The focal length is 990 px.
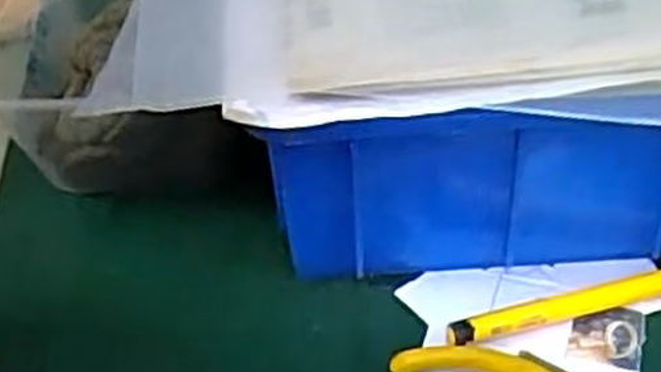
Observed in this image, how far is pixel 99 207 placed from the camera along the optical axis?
0.414 metres

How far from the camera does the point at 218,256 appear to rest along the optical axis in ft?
1.266

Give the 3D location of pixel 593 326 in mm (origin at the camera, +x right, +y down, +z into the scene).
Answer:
(93, 50, 342)

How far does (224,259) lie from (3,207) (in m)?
0.097

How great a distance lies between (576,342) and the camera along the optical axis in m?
0.339

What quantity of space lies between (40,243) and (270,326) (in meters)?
0.110

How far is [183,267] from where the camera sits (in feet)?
1.278

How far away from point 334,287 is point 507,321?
6.7 centimetres

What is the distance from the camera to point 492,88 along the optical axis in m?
0.298

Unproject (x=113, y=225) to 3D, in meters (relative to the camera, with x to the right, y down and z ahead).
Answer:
(-0.087, 0.016, 0.409)

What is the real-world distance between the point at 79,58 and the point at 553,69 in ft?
0.730

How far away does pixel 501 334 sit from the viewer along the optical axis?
13.29 inches

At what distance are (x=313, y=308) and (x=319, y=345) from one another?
0.016m

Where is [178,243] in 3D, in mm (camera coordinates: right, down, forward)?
(-60, 23, 397)

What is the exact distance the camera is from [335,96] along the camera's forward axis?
297 millimetres

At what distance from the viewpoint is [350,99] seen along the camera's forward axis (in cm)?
29.6

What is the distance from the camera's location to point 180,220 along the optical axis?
1.321 ft
